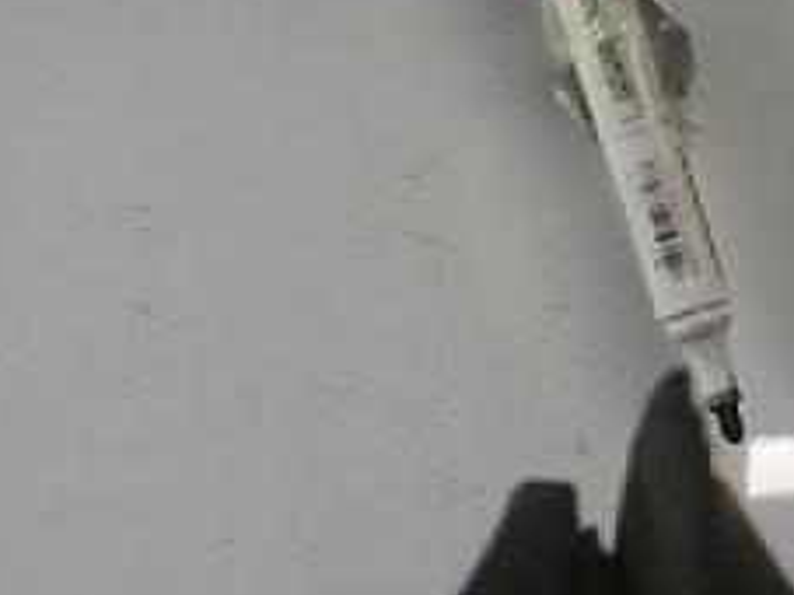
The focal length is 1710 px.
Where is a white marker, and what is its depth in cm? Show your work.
Pixel: (620, 57)
Edge pixels: (585, 124), (693, 96)
Span in pixels = √((693 - 585)² + (124 - 96)²) = 112 px
Actual span ≈ 2.3 cm
Depth = focal length · actual span / span in pixels = 1710 · 2.3 / 112 = 35.1 cm
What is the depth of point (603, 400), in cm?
34.6
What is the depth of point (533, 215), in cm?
35.4
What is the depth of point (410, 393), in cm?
34.7
